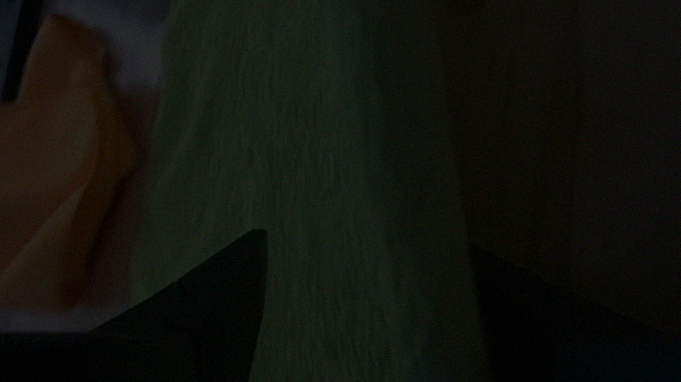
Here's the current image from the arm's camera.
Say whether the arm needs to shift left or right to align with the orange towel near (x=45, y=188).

left

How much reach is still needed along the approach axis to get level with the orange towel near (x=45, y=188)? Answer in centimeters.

around 14.2 cm

